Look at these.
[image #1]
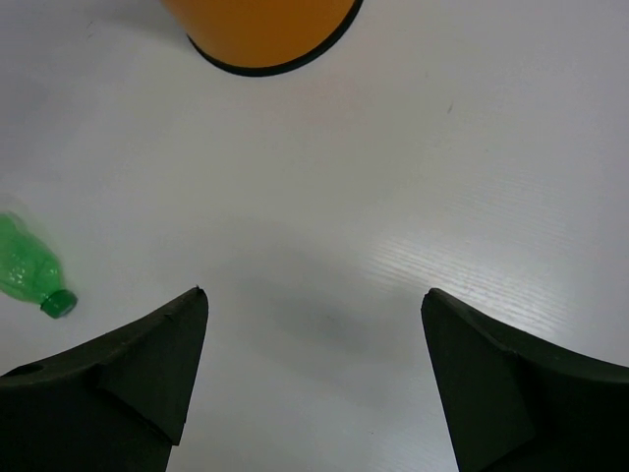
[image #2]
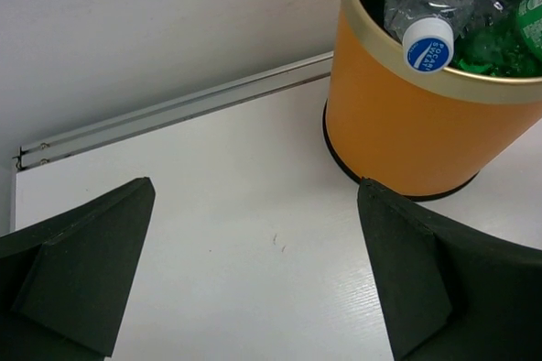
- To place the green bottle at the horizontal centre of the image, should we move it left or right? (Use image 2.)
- Left.
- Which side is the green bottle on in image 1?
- Left.
